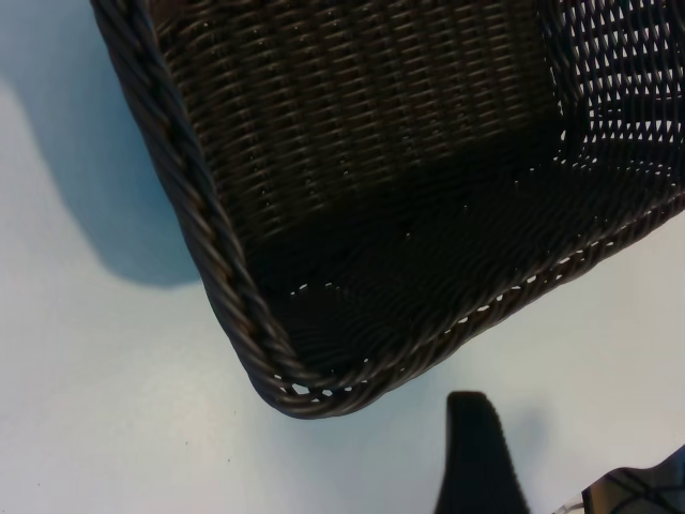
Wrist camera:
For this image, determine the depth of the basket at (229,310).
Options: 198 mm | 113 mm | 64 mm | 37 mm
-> 198 mm
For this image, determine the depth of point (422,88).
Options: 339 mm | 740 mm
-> 339 mm
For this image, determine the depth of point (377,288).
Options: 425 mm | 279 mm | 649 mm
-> 279 mm
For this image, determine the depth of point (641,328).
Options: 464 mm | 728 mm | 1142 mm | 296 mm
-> 464 mm
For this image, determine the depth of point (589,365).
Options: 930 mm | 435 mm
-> 435 mm
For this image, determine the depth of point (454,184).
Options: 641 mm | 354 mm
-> 354 mm
